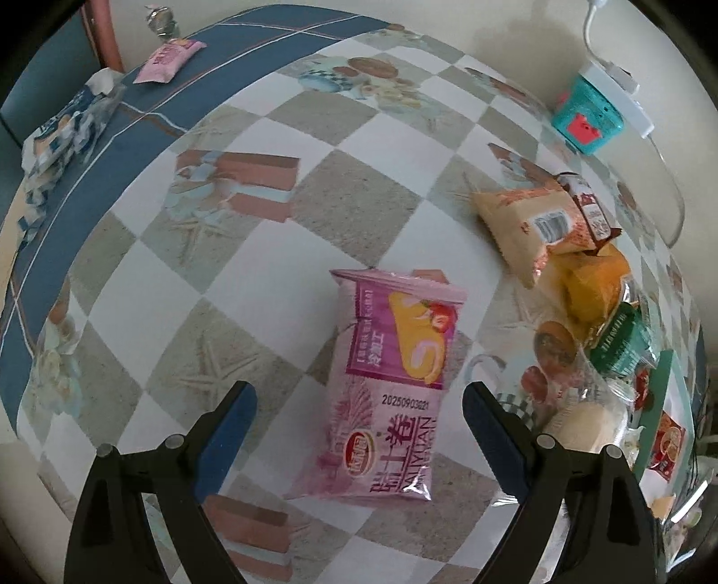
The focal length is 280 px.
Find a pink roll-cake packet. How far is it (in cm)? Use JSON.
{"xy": [382, 386], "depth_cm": 9.5}
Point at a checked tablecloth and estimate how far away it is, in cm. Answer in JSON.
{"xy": [251, 251], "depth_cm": 13.5}
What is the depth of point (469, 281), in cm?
14.9
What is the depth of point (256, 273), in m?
0.132
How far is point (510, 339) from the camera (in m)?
0.144
